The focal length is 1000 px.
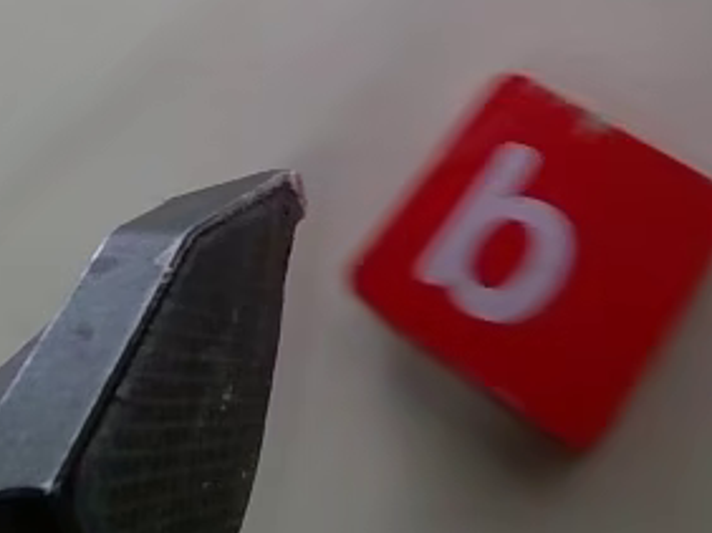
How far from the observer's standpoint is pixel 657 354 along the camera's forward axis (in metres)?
0.104

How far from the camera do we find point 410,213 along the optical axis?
10.3cm

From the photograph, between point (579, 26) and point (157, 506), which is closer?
point (157, 506)

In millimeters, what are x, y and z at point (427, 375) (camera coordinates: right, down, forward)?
(8, 11, 108)

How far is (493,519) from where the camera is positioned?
0.101 meters

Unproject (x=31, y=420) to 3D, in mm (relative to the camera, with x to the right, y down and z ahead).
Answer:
(-20, 9, 66)

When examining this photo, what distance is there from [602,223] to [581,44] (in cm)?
3.3

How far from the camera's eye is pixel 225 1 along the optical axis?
0.431 ft

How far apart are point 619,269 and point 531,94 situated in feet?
0.072

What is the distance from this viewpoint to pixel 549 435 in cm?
9.3

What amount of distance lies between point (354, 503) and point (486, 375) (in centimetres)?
2.0

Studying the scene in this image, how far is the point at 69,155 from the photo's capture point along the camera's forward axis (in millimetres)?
125

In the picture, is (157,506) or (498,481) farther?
(498,481)

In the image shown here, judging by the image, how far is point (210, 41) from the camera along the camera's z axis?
0.422ft

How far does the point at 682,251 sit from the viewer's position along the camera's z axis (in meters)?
0.096

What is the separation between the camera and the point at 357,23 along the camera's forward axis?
0.127m

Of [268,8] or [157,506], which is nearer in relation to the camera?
[157,506]

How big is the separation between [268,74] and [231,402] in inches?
2.17

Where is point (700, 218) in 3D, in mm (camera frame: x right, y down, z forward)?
(35, -5, 97)

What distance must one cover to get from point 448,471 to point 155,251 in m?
0.041
